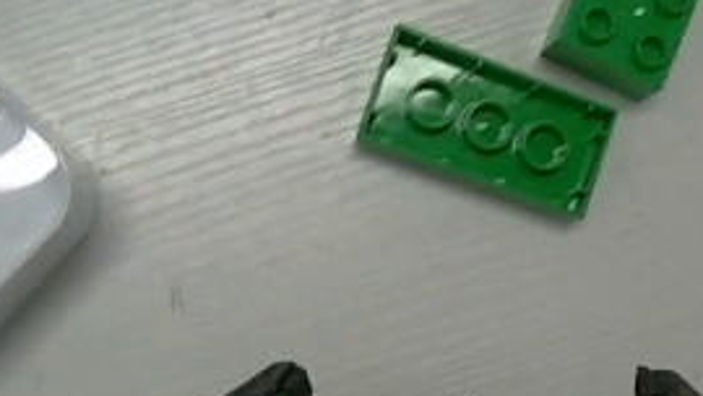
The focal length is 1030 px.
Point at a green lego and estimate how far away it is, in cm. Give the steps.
Location: (459, 115)
Opposite edges: (375, 82), (600, 163)
Apparent size = sqrt((600 - 375)^2 + (163 - 82)^2) = 239 px
True size: about 6.4 cm
Distance from the camera = focal length * true size / apparent size = 1030 * 6.4 / 239 = 27.6 cm
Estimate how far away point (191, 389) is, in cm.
26.4
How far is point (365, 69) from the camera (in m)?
0.28
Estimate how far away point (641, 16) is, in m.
0.27
